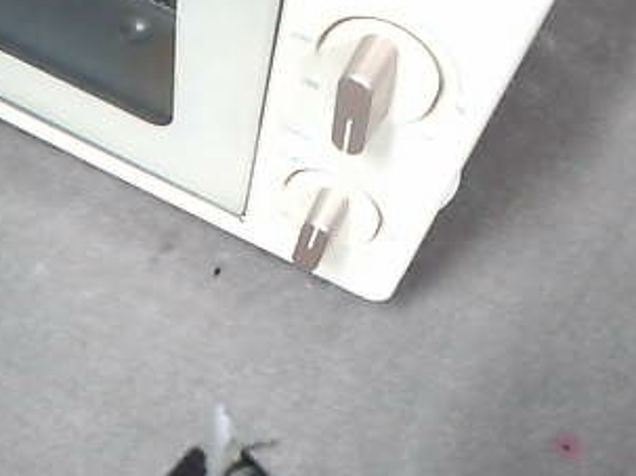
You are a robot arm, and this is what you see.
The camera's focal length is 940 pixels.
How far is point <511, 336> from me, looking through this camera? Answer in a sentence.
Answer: In this image, the depth of point <511, 336> is roughly 41.1cm.
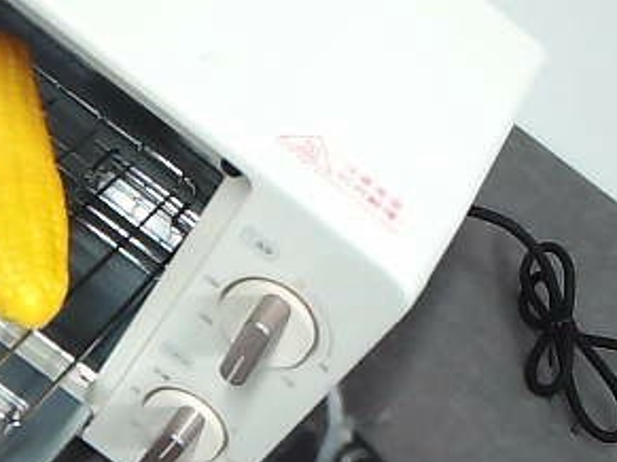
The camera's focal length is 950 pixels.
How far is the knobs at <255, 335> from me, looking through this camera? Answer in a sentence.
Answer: In this image, the depth of the knobs at <255, 335> is roughly 30.7cm.
